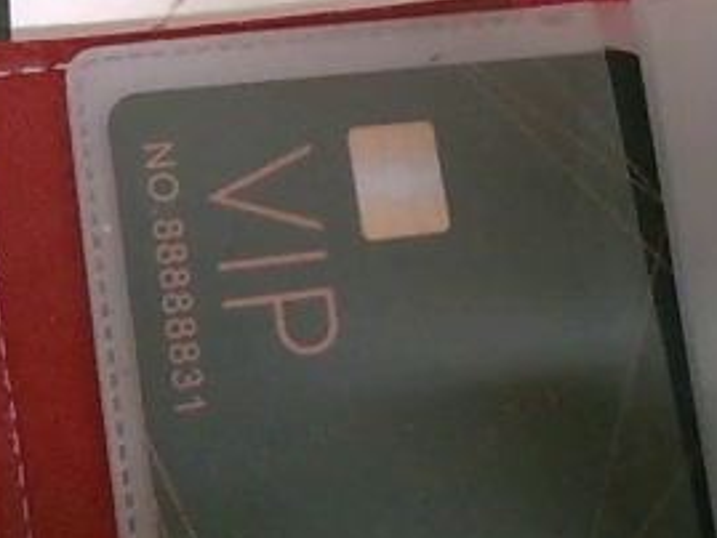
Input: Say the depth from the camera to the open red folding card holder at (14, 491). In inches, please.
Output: Around 3.7 inches.
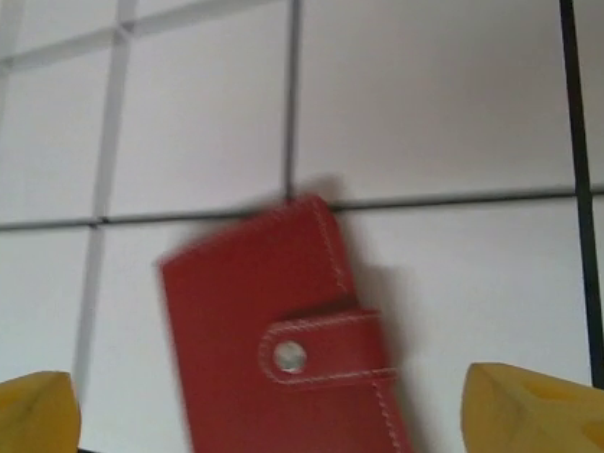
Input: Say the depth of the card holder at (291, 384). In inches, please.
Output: Around 7.4 inches.
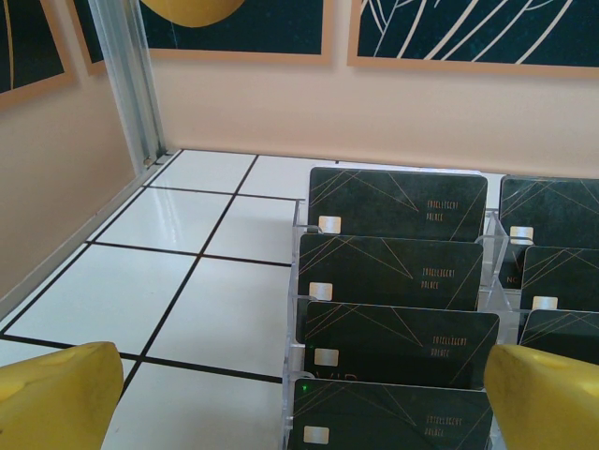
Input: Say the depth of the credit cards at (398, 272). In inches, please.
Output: Around 6.9 inches.
